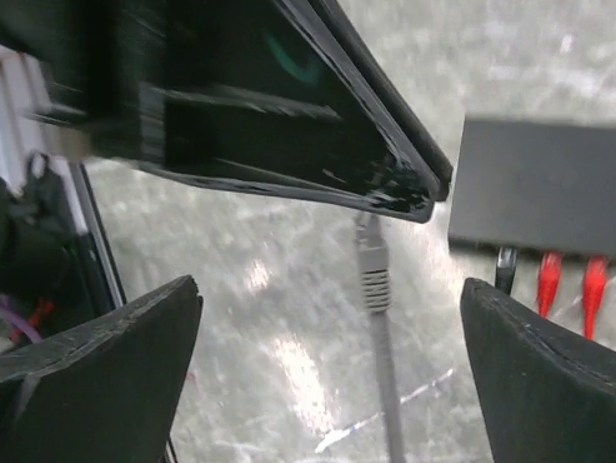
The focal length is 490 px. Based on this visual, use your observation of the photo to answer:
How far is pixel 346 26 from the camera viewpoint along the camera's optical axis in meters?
0.14

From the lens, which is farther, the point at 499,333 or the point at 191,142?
the point at 191,142

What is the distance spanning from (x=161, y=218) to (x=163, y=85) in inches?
13.21

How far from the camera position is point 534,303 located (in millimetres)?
333

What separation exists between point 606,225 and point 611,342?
7.7 cm

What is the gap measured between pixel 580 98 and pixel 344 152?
324 millimetres

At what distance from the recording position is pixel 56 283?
440 millimetres

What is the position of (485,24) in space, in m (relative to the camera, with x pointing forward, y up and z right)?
(0.422, 0.183, 0.157)

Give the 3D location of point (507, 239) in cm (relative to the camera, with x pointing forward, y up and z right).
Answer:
(32.9, -0.6, 13.8)

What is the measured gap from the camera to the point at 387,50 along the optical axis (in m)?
0.44

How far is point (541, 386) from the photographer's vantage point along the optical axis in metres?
0.09

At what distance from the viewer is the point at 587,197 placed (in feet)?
1.06

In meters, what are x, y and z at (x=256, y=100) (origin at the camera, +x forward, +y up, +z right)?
(0.138, 0.036, -0.014)

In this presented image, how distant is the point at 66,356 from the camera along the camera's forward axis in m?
0.09

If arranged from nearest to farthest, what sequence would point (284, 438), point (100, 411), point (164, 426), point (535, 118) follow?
point (100, 411), point (164, 426), point (284, 438), point (535, 118)

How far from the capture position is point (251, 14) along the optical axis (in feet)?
0.42

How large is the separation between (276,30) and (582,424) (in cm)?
11.1

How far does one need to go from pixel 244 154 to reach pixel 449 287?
251 mm

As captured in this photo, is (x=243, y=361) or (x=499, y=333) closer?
(x=499, y=333)

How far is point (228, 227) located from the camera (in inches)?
16.93

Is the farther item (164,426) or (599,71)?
(599,71)

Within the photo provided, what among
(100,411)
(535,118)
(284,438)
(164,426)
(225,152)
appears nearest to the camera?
(100,411)

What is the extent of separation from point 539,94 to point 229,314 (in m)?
0.31
